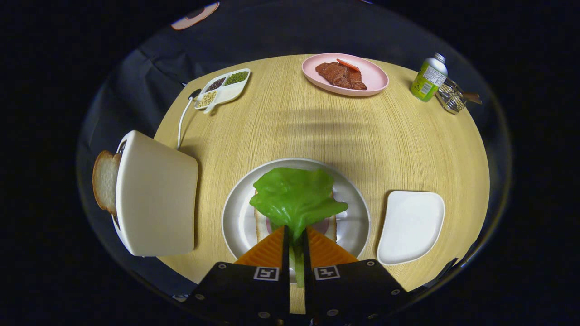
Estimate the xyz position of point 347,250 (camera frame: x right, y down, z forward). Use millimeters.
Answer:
(77, 135, 175)

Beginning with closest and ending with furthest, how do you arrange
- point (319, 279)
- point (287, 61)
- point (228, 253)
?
1. point (319, 279)
2. point (228, 253)
3. point (287, 61)

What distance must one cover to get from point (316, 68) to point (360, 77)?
0.114 metres

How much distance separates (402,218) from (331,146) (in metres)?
0.184

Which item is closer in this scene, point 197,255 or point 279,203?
point 279,203

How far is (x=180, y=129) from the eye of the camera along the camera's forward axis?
279 mm

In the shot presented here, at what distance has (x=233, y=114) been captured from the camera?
0.292m

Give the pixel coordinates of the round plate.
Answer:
(235, 217)

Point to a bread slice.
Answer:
[105, 181]

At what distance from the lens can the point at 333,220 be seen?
7.28 inches

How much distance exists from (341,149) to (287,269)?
21.0 centimetres

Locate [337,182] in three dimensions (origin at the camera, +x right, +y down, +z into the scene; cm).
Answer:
(5.9, 2.1, 19.8)

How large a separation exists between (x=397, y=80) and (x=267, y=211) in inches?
19.41

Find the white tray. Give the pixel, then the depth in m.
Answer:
(412, 226), 0.170 m

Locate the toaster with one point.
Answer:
[156, 199]

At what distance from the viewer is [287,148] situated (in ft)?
0.809

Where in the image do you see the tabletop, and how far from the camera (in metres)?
[408,136], 0.223 metres

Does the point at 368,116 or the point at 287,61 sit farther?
the point at 287,61

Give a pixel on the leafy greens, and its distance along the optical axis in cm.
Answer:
(294, 197), 14.8 cm

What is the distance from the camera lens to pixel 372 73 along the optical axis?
0.274 meters

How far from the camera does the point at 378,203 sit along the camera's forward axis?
0.647ft

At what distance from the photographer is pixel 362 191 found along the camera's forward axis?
0.207 metres

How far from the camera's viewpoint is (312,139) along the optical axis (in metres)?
0.246
